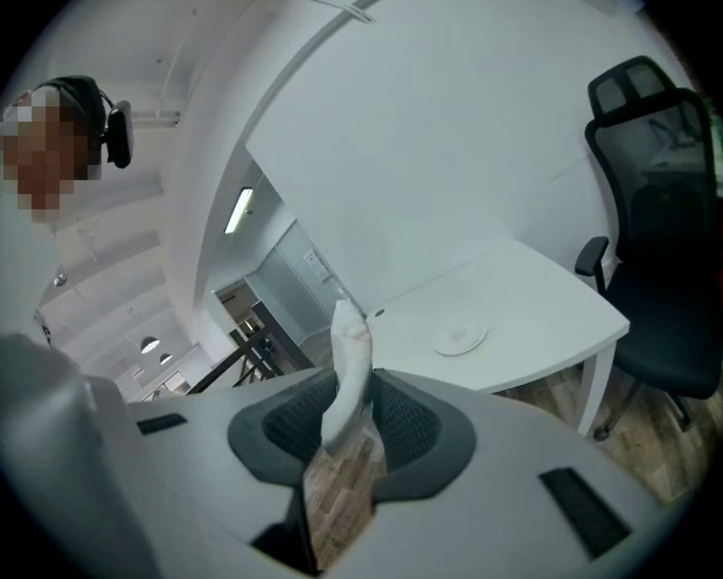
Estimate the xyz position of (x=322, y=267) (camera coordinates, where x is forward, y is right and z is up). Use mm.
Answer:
(3737, -834, 479)

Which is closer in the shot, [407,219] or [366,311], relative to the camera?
[407,219]

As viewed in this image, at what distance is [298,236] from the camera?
11.769 ft

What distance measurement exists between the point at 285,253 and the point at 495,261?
4134mm

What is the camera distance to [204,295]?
3.261 metres

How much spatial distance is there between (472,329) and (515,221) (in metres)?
0.549

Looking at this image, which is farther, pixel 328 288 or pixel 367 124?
pixel 328 288

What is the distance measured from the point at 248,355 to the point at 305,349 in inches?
71.74

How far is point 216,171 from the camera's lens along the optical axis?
96.7cm

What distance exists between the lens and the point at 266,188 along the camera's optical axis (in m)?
2.931

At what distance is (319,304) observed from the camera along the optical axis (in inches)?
169.54

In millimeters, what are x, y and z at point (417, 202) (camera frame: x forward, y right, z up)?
(702, 246, 374)

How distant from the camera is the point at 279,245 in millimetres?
3874

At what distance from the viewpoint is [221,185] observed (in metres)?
1.045

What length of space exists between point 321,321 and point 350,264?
3.822 meters

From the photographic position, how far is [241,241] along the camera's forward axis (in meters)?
3.894

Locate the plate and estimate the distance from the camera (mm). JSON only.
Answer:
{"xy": [460, 335], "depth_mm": 419}

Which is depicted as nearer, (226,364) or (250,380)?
(226,364)
